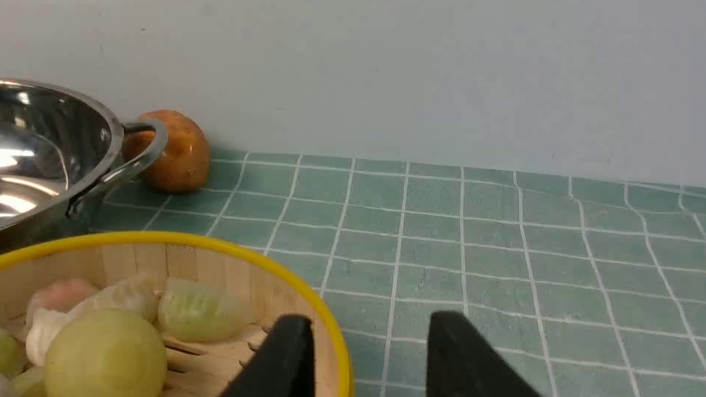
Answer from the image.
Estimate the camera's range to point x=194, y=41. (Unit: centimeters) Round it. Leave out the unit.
60
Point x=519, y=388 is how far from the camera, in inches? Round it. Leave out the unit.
4
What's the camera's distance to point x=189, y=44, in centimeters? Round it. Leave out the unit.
60
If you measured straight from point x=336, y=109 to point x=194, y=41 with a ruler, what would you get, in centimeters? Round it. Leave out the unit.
14
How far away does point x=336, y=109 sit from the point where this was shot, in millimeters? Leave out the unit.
611
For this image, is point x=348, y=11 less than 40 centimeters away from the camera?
no
